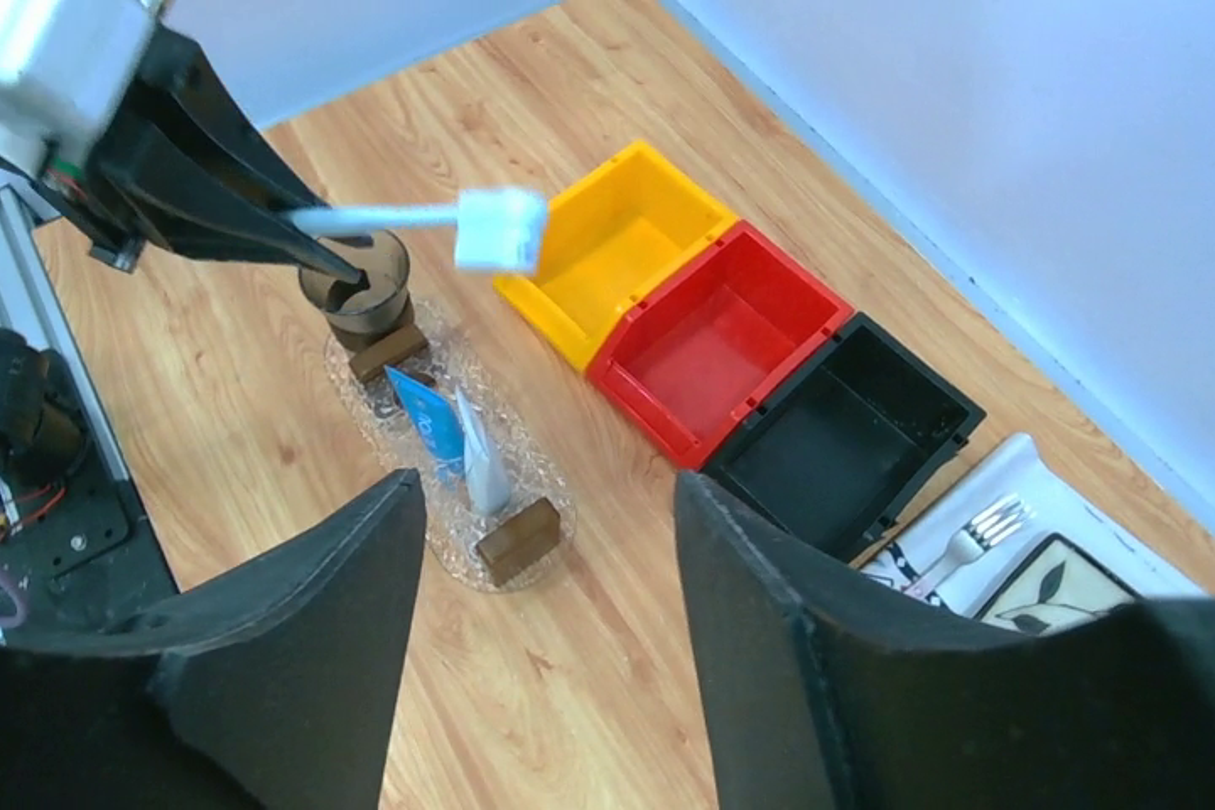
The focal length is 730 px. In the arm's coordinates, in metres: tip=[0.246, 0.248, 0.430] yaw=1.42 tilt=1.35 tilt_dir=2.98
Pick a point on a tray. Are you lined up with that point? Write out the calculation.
Tray: at (534, 473)
Going straight down, the gripper lands at: (531, 687)
Offset right in the image ~ 0.001 m
Offset up in the image ~ 0.162 m
Image right, in the arm's axes = (cos(yaw), sin(yaw)) = (cos(1.42), sin(1.42)) = (0.150, 0.989)
Image up, in the arm's axes = (-sin(yaw), cos(yaw)) = (-0.989, 0.150)
Move = offset right * image right + offset up * image up = 0.001 * (0.150, 0.989) + 0.162 * (-0.989, 0.150) = (-0.160, 0.025) m
New position = tip + move = (0.246, 0.248) + (-0.160, 0.025) = (0.086, 0.273) m
Distance to move = sqrt((-0.160)**2 + 0.025**2) = 0.162 m
Lined up (within 0.02 m)? 0.162 >= 0.02, so no
